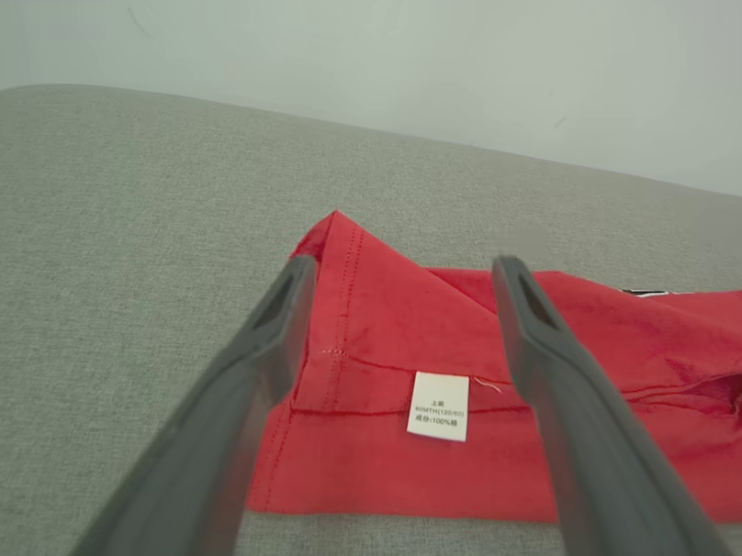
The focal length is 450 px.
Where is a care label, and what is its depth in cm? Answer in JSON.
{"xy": [437, 405], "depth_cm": 19.3}
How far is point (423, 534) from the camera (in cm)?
17.4
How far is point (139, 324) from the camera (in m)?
0.214
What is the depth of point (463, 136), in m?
0.649
